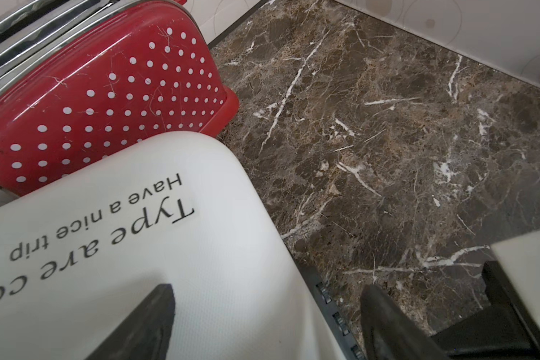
(1) What's the approach-axis offset to the red dotted toaster from the fingertips in centimeters? Reply in plain English.
Solution: Looks like 16.4 cm.
(2) Exercise: find the lateral displacement from the fingertips to the red dotted toaster. [centimeters] Reply in plain English.
Solution: 15.9 cm left to line up with the red dotted toaster.
